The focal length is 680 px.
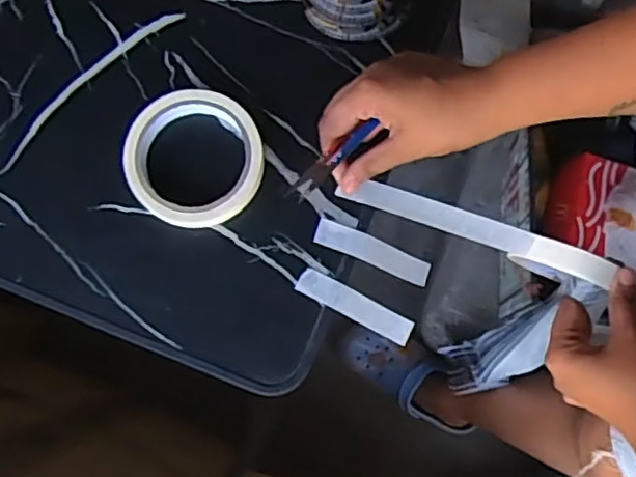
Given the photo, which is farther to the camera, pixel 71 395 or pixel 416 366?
pixel 416 366

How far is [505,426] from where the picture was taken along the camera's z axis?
2.904 feet

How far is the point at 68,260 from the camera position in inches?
19.11

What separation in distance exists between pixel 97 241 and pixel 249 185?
11.7cm

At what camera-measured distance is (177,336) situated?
47.8 cm

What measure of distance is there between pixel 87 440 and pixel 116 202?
1.559 ft

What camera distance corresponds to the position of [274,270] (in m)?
0.485

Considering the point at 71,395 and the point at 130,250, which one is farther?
the point at 71,395

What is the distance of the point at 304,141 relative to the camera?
0.502 meters

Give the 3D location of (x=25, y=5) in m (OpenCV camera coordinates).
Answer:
(-0.223, -0.177, 0.517)

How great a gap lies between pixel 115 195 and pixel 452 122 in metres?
0.244

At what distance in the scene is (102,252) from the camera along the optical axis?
0.486 m

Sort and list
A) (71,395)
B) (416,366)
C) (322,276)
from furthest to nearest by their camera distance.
(416,366) > (71,395) > (322,276)

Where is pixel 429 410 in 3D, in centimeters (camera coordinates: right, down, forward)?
(17.5, 27.1, 107.2)

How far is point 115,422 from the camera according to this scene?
3.087ft

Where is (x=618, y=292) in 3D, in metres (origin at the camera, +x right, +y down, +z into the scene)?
(0.205, 0.037, 0.464)

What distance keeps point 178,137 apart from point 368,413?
2.435 ft

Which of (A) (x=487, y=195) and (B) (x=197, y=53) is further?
(A) (x=487, y=195)

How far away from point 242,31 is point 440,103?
17.3 cm

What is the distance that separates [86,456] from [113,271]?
16.58 inches

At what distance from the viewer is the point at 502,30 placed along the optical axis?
3.228ft

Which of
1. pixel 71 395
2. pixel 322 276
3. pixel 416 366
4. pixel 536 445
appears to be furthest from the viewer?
pixel 416 366

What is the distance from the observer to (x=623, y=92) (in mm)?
376
